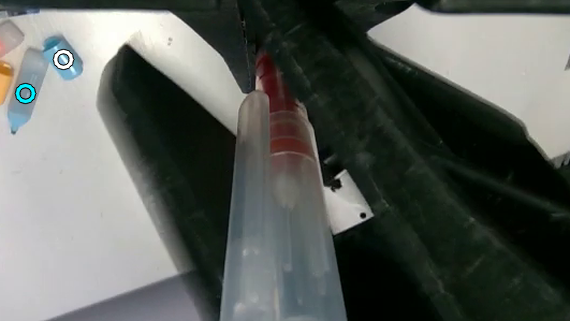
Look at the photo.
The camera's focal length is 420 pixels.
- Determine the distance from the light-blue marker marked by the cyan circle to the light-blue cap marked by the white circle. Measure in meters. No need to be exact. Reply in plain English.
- The real-world distance between the light-blue marker marked by the cyan circle and the light-blue cap marked by the white circle is approximately 0.06 metres.
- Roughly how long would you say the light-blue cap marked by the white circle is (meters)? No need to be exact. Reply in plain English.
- The span of the light-blue cap marked by the white circle along its longest direction is 0.05 metres.
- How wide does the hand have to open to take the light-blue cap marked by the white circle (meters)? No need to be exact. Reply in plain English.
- To grasp the light-blue cap marked by the white circle, the gripper must open about 0.03 metres.
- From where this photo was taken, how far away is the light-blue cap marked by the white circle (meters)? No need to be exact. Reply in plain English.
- The image puts the light-blue cap marked by the white circle at a depth of 0.43 metres.
